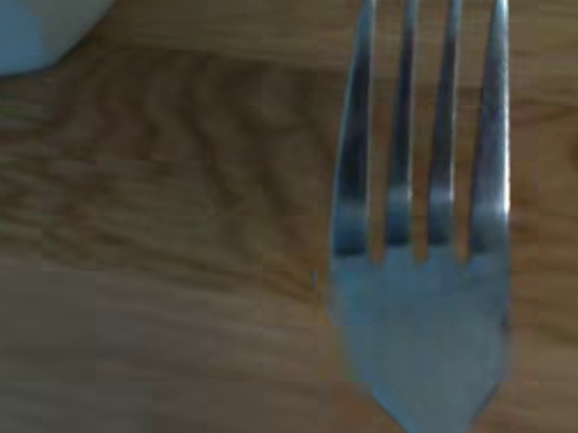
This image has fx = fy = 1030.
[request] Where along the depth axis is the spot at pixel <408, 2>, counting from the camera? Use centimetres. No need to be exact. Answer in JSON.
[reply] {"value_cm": 24}
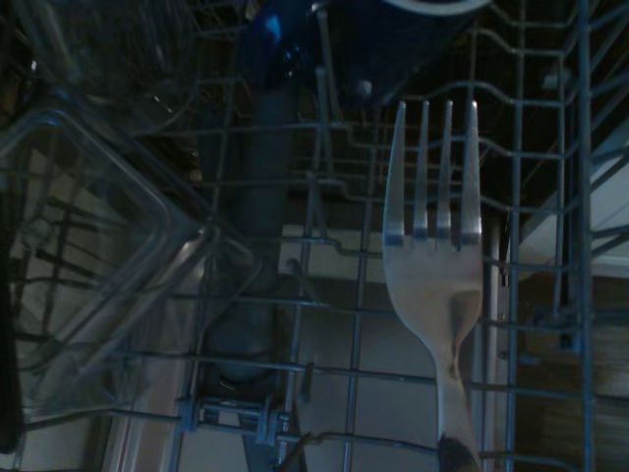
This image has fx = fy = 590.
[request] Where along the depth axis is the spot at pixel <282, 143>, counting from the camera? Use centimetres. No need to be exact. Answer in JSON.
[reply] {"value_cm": 33}
